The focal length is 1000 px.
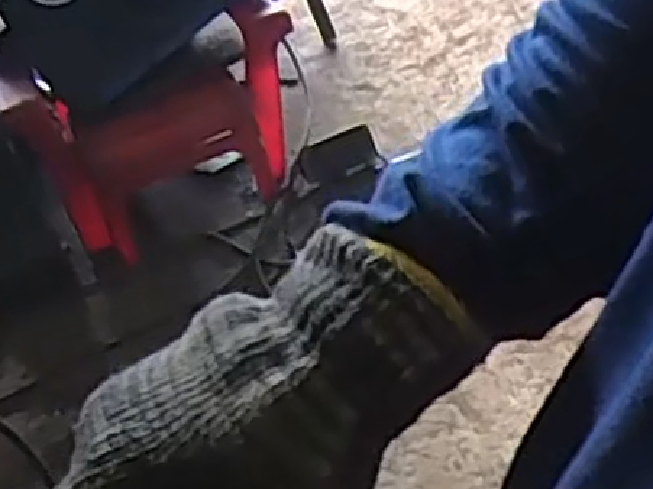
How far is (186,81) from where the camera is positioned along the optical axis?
158.2 centimetres

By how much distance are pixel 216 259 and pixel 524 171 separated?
1.365 meters

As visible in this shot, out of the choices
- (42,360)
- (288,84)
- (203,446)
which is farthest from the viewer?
(288,84)

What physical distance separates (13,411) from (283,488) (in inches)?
51.34

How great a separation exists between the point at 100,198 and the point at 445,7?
2.775 feet

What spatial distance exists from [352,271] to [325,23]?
5.653 ft

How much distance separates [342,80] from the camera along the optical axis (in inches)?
75.75

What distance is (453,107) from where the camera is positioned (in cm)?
185.9

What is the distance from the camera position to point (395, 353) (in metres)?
0.318

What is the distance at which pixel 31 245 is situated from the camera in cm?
154.3

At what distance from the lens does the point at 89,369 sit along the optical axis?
1538 millimetres

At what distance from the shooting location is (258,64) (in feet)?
5.333

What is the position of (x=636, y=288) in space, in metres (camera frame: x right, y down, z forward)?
(0.089, 0.012, 0.292)

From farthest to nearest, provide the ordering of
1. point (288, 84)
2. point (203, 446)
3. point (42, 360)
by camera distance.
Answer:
point (288, 84)
point (42, 360)
point (203, 446)

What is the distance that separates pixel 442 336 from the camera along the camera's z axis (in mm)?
322

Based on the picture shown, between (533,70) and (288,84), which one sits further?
(288,84)

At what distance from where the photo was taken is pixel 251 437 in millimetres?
298

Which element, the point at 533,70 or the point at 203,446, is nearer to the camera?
the point at 203,446

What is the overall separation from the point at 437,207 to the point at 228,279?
4.527ft

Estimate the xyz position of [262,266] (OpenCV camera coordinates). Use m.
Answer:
(-0.104, 0.036, 1.633)

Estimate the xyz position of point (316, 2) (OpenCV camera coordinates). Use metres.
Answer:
(-0.021, -0.481, 1.971)

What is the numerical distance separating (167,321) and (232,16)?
0.499m
